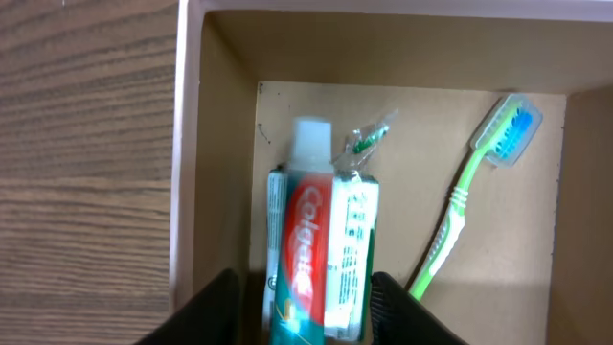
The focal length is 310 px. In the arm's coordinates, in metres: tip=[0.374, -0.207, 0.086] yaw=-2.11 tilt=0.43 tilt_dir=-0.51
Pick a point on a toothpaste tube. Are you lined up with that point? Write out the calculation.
Toothpaste tube: at (297, 327)
Going straight down, the gripper lands at: (305, 266)
Offset right in the image ~ -0.003 m
Offset up in the image ~ -0.025 m
Image right, in the arm's axes = (cos(yaw), sin(yaw)) = (cos(-2.11), sin(-2.11)) = (-0.513, -0.858)
Image up, in the arm's axes = (-sin(yaw), cos(yaw)) = (0.858, -0.513)
Move = offset right * image right + offset up * image up = -0.003 * (-0.513, -0.858) + (-0.025) * (0.858, -0.513) = (-0.020, 0.015) m
New position = tip + move = (0.374, -0.207) + (-0.020, 0.015) = (0.354, -0.192) m
Length of the move = sqrt((-0.020)**2 + 0.015**2) = 0.025 m
Lined up (within 0.02 m)? 0.025 >= 0.02, so no
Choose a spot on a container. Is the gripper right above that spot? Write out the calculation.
Container: at (341, 60)
Going straight down, the gripper lands at: (305, 266)
Offset right in the image ~ 0.015 m
Offset up in the image ~ 0.084 m
Image right, in the arm's axes = (cos(yaw), sin(yaw)) = (cos(-2.11), sin(-2.11)) = (-0.513, -0.858)
Image up, in the arm's axes = (-sin(yaw), cos(yaw)) = (0.858, -0.513)
Move = offset right * image right + offset up * image up = 0.015 * (-0.513, -0.858) + 0.084 * (0.858, -0.513) = (0.064, -0.056) m
New position = tip + move = (0.374, -0.207) + (0.064, -0.056) = (0.438, -0.263) m
Length of the move = sqrt(0.064**2 + (-0.056)**2) = 0.085 m
Lined up (within 0.02 m)? 0.085 >= 0.02, so no
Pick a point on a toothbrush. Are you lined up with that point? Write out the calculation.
Toothbrush: at (503, 135)
Going straight down, the gripper lands at: (305, 266)
Offset right in the image ~ 0.108 m
Offset up in the image ~ 0.054 m
Image right, in the arm's axes = (cos(yaw), sin(yaw)) = (cos(-2.11), sin(-2.11)) = (-0.513, -0.858)
Image up, in the arm's axes = (-sin(yaw), cos(yaw)) = (0.858, -0.513)
Move = offset right * image right + offset up * image up = 0.108 * (-0.513, -0.858) + 0.054 * (0.858, -0.513) = (-0.009, -0.120) m
New position = tip + move = (0.374, -0.207) + (-0.009, -0.120) = (0.365, -0.327) m
Length of the move = sqrt((-0.009)**2 + (-0.120)**2) = 0.120 m
Lined up (within 0.02 m)? 0.120 >= 0.02, so no
